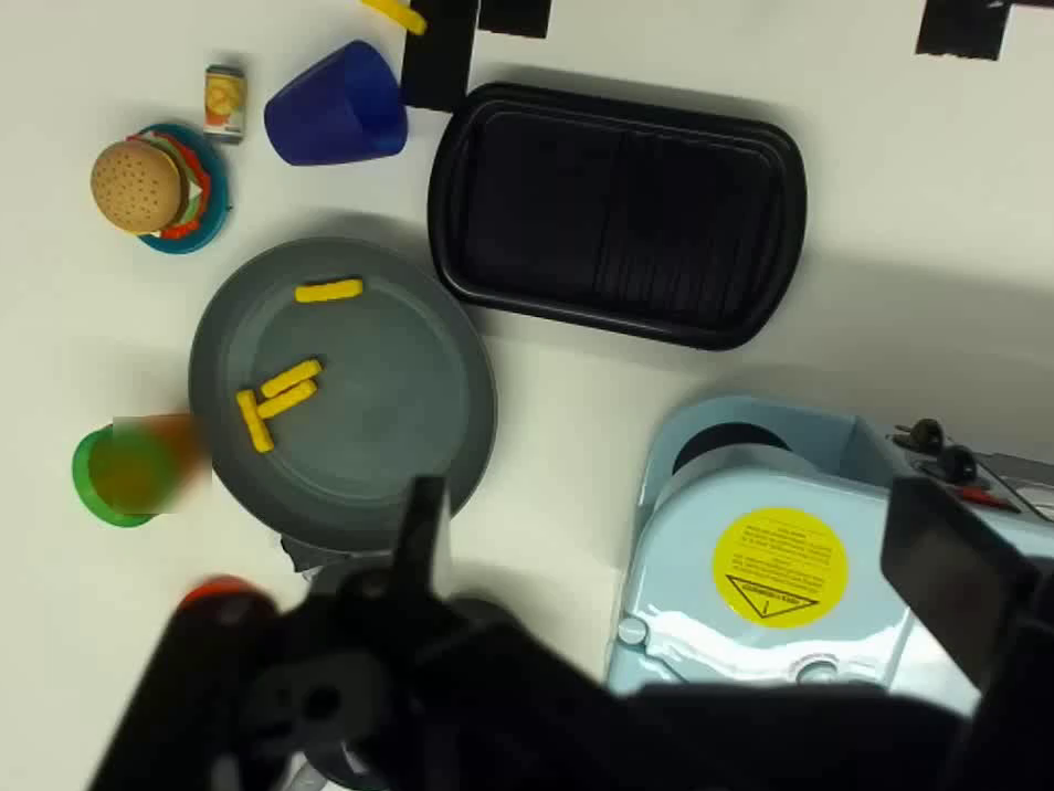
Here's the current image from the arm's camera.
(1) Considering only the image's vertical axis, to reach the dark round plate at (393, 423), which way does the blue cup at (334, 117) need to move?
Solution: down
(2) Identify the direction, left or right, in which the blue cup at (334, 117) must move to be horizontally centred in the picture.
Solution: right
